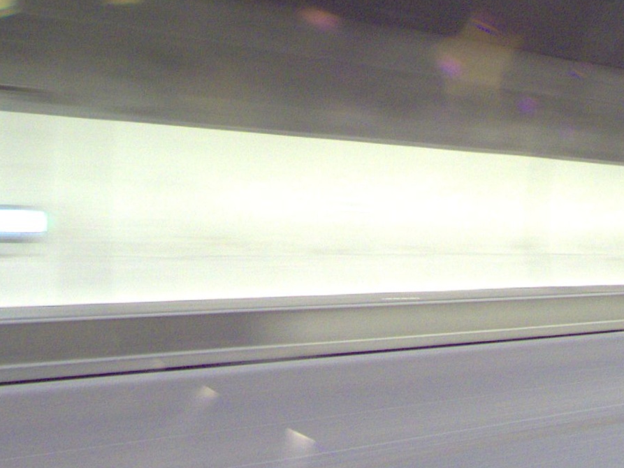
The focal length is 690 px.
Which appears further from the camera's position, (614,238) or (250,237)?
(614,238)

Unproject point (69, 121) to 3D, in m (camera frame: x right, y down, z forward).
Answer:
(-3.85, -1.75, 11.68)

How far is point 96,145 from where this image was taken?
12.0 meters

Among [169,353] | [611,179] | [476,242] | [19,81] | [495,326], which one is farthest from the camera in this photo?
[611,179]

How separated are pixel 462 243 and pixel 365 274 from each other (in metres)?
2.57

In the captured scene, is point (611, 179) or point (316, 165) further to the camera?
point (611, 179)

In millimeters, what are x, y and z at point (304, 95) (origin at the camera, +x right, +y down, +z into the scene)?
(-111, -2467, 12852)

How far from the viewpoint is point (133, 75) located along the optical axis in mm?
11706

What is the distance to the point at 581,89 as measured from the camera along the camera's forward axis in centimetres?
1494

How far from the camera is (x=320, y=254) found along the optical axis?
44.8 feet

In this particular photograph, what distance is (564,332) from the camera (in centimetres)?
917

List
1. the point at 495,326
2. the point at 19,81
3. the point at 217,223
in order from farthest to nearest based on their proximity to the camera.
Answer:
1. the point at 217,223
2. the point at 19,81
3. the point at 495,326

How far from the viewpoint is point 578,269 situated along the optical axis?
16322mm

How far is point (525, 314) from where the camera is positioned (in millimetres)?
8917

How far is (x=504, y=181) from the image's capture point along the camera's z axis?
50.6 ft

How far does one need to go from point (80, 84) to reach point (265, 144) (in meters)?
3.27

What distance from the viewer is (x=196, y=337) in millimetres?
7211

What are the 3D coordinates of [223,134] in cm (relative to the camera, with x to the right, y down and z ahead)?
(-155, -172, 1268)

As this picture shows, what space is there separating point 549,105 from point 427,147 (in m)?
3.11

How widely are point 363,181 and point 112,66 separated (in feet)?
16.9

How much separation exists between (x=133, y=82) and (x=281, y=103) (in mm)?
2574

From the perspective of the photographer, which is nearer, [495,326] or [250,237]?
[495,326]

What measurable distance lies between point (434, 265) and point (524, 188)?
119 inches
